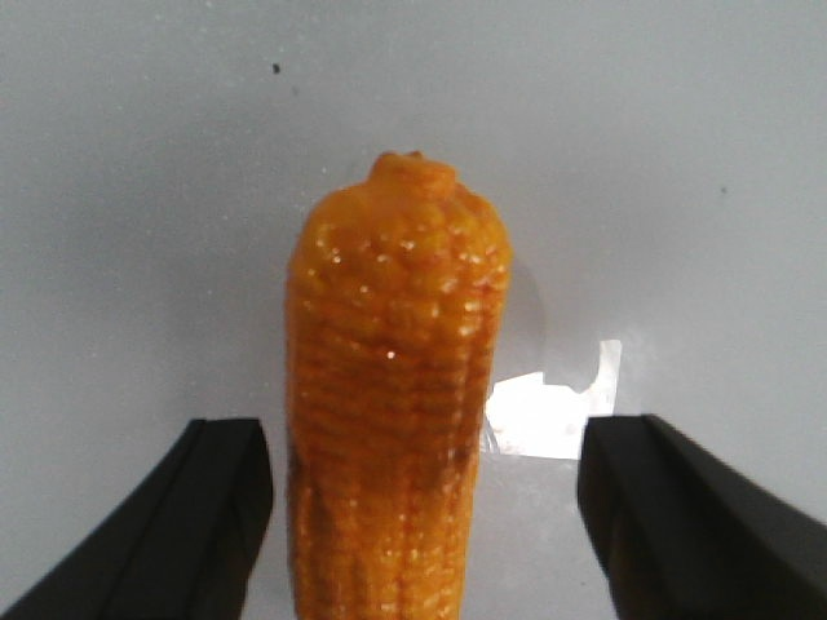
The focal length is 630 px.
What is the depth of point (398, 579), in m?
0.12
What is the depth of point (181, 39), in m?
0.14
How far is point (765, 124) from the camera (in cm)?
14.2
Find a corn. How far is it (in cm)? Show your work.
Location: (397, 280)
Edges: (287, 386), (486, 386)
Span in the image = 486 - 287 = 199 px
Actual span: about 3.6 cm
Depth = focal length * actual span / span in the image = 630 * 3.6 / 199 = 11.4 cm
